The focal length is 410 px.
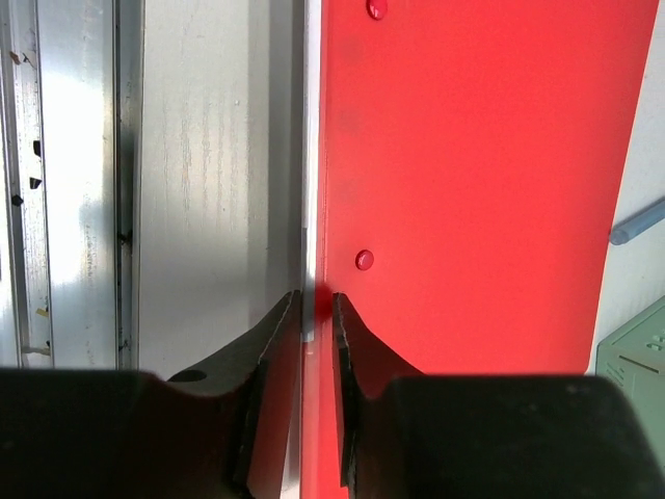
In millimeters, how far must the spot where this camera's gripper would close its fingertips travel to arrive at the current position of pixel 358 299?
18

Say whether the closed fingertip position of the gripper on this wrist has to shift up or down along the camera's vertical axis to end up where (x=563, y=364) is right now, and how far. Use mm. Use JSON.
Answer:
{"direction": "down", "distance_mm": 55}

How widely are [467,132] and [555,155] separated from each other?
0.232 feet

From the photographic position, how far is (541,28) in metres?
0.184

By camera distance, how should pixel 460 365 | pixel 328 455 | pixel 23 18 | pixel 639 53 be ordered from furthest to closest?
pixel 639 53 → pixel 460 365 → pixel 328 455 → pixel 23 18

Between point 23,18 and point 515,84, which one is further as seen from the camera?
point 515,84

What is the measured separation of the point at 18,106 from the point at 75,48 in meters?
0.023

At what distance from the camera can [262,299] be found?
15.9cm

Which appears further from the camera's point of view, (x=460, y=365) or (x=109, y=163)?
(x=460, y=365)

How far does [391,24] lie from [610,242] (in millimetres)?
232

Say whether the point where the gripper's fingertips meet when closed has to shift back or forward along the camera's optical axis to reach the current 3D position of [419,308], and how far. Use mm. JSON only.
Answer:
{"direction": "forward", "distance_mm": 26}

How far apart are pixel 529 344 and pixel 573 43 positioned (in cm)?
16.0

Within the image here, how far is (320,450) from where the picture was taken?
0.165 m

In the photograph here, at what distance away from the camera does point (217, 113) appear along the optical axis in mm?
135

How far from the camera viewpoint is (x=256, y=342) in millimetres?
95

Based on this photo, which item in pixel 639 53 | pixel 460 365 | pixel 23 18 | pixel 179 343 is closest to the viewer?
pixel 23 18

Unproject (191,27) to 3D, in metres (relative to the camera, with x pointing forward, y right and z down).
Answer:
(0.125, -0.044, -0.071)

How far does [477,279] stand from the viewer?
193 millimetres

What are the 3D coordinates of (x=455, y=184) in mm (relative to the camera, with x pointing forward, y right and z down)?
(172, 52, -30)

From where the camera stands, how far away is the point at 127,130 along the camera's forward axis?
126mm

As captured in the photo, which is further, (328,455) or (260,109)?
(328,455)

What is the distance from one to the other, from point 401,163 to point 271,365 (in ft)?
0.328

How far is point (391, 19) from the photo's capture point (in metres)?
0.140

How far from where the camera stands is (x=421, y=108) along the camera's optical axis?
15.4cm

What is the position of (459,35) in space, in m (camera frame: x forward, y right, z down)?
(0.158, 0.050, -0.086)

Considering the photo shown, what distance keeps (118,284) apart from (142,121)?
0.176ft

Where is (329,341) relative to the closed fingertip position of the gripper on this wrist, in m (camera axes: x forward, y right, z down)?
(0.004, 0.005, 0.016)
